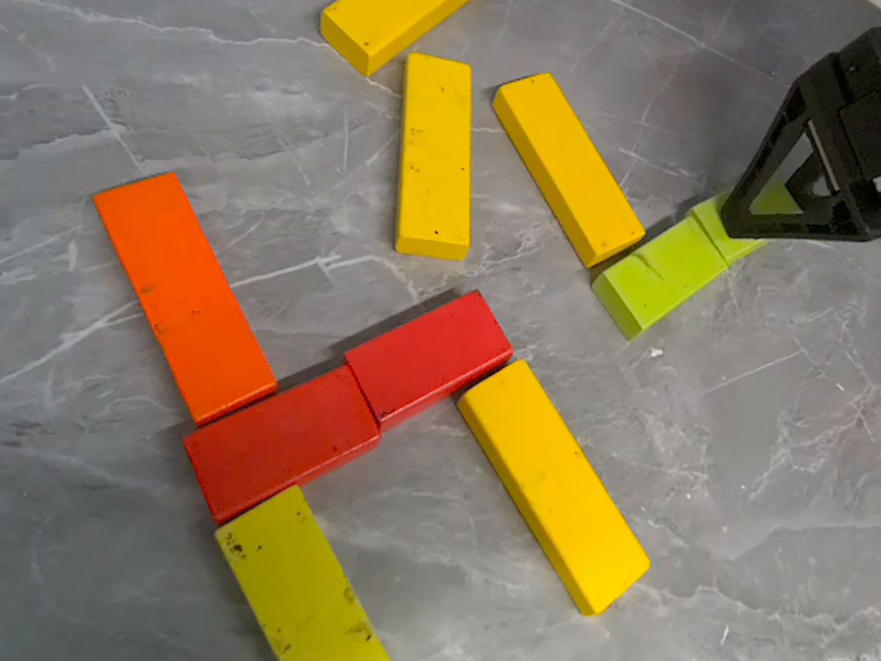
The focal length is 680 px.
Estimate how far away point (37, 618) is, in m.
0.21
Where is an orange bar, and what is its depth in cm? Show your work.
Position in the image: (218, 364)
Opposite edges: (130, 183), (239, 408)
Apparent size = √((239 − 130)² + (408 − 183)²) = 250 px
Real size ≈ 9.0 cm
Depth = focal length × real size / apparent size = 680 × 9.0 / 250 = 24.5 cm
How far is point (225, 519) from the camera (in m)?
0.22
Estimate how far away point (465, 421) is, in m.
0.27
